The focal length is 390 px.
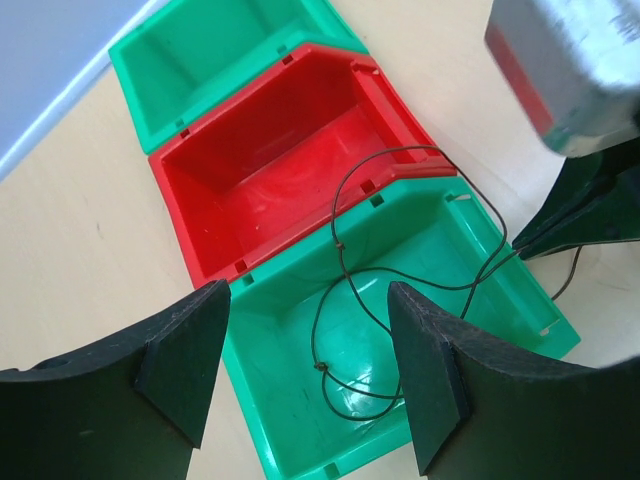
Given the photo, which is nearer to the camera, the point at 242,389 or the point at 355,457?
the point at 355,457

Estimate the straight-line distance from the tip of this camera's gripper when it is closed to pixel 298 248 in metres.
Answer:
0.080

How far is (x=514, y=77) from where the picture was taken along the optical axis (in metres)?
0.087

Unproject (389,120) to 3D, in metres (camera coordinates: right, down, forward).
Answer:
(0.045, -0.085, 0.265)

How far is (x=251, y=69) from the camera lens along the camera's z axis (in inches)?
10.69

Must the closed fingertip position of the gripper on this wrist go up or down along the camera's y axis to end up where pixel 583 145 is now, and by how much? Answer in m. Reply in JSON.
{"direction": "up", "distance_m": 0.037}

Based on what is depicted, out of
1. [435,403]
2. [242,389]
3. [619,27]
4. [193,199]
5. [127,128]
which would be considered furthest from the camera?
[127,128]

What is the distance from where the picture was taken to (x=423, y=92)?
0.313 metres

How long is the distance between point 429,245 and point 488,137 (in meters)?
0.092

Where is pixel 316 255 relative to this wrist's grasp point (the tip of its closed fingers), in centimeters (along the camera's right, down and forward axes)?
(0.2, -1.0, 8.2)

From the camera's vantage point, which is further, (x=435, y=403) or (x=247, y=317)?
(x=247, y=317)

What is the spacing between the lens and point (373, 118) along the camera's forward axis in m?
0.296

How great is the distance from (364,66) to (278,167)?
106mm

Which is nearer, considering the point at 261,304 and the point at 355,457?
the point at 355,457

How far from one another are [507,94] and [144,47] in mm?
293

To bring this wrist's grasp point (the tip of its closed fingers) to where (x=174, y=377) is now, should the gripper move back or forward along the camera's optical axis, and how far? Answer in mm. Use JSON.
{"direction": "back", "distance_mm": 53}

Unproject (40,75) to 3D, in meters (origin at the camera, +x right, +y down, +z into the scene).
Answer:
(-0.317, -0.191, 0.434)

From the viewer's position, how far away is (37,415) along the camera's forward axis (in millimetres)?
51

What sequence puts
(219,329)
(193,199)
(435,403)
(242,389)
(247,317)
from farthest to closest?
(193,199) → (247,317) → (242,389) → (219,329) → (435,403)

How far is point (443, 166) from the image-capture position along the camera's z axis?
0.814 ft

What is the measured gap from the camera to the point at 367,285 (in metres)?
0.286

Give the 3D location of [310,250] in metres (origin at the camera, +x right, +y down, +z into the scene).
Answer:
(-0.007, 0.003, 0.225)

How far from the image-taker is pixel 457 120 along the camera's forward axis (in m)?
0.298

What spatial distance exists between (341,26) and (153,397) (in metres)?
0.308

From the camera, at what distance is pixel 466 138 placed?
0.292 m

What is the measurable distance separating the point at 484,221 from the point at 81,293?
1.195ft
